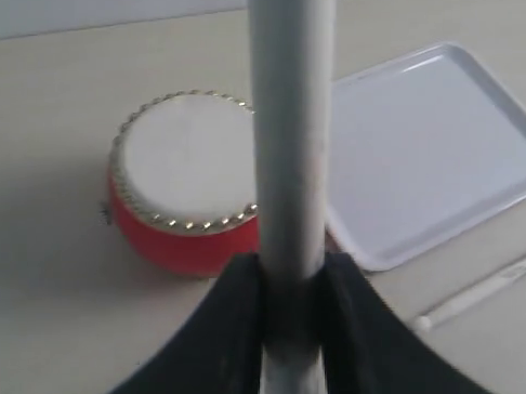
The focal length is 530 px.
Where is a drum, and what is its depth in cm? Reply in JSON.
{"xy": [182, 179], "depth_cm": 36.9}
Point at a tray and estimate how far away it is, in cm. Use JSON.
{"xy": [436, 149], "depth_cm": 53.0}
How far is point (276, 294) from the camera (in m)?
0.104
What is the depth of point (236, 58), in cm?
57.7
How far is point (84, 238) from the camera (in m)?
0.451
